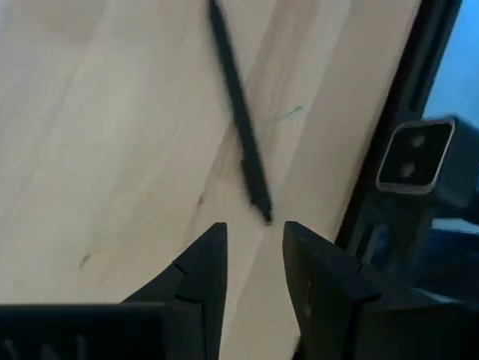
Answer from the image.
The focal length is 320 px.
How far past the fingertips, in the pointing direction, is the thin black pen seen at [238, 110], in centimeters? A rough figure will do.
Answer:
11 centimeters or so.
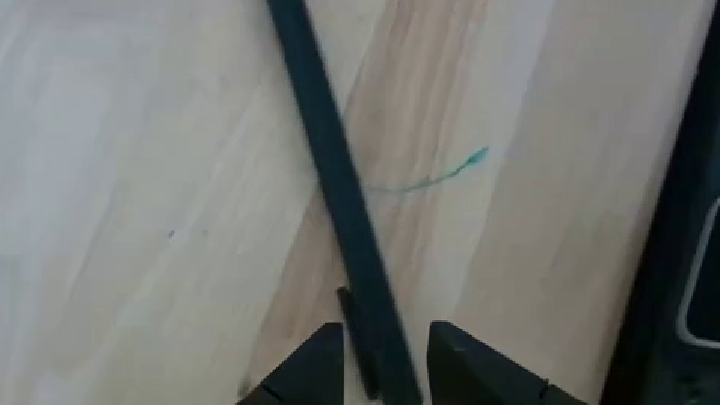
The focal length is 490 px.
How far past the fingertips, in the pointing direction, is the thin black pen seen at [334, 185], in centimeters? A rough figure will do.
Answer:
3 centimeters or so.
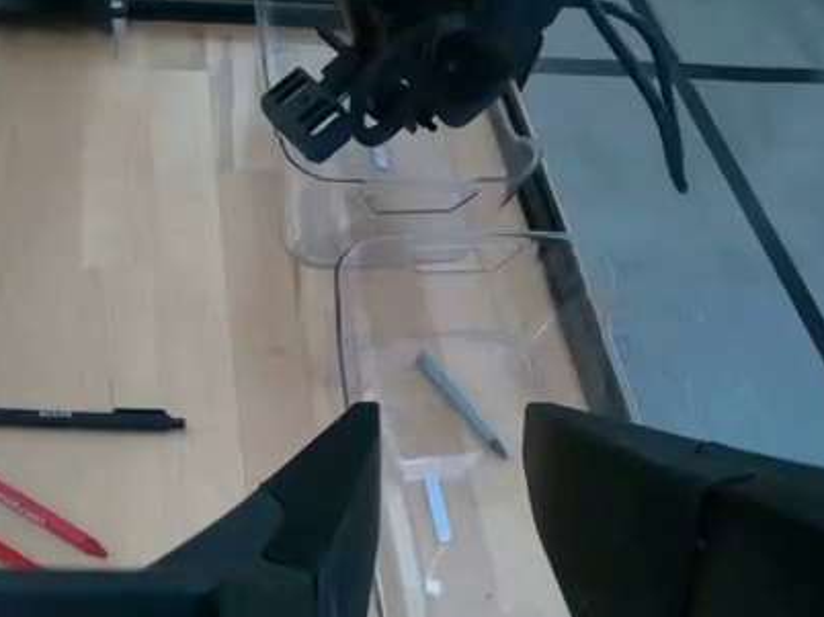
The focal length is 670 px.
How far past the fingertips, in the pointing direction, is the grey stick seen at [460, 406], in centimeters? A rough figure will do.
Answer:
31 centimeters or so.
